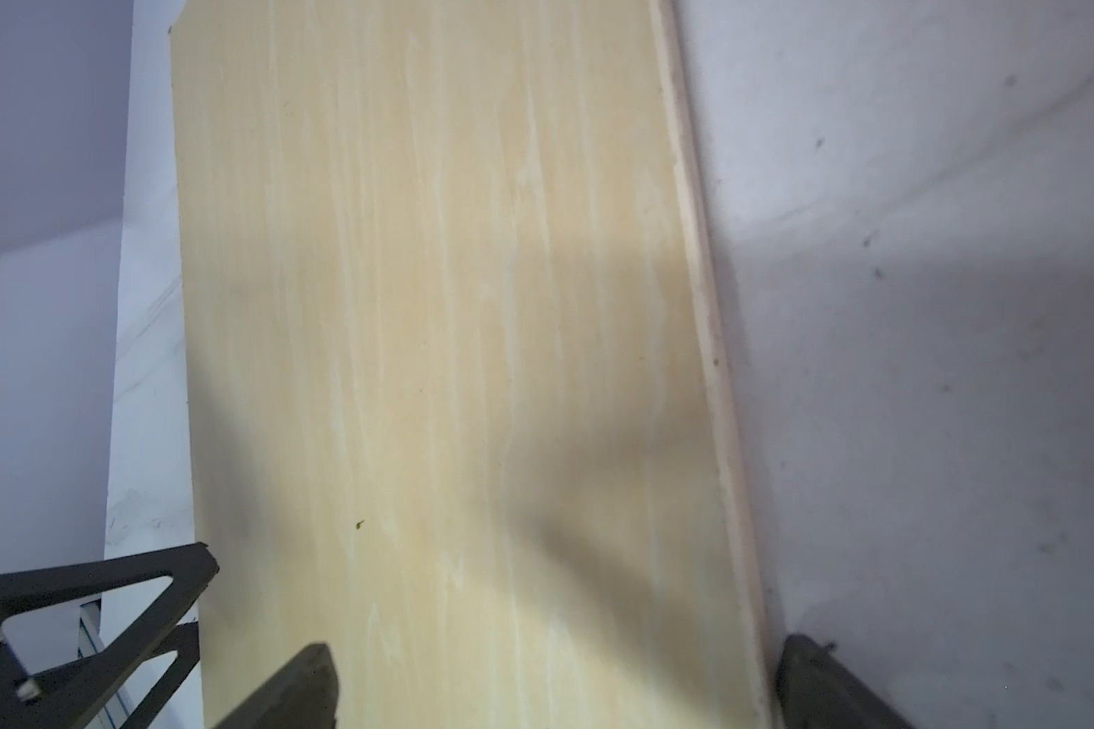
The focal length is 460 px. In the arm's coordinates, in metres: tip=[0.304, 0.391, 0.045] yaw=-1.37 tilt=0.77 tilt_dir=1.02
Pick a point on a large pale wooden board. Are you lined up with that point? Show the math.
Large pale wooden board: at (465, 454)
Spot straight below the gripper: (617, 620)
Offset right in the picture ≈ -0.053 m
Offset up in the picture ≈ 0.037 m
Picture right, in the arm's axes = (cos(yaw), sin(yaw)) = (cos(-1.37), sin(-1.37)) = (0.199, -0.980)
Picture up, in the arm's axes = (-sin(yaw), cos(yaw)) = (0.980, 0.199)
Move = offset right × picture right + offset up × picture up = -0.053 × (0.199, -0.980) + 0.037 × (0.980, 0.199) = (0.026, 0.059) m
Goal = tip + move = (0.304, 0.391) + (0.026, 0.059) = (0.330, 0.450) m
Distance to move = √(0.026² + 0.059²) = 0.064 m
Lined up (within 0.02 m)? 0.064 ≥ 0.02, so no
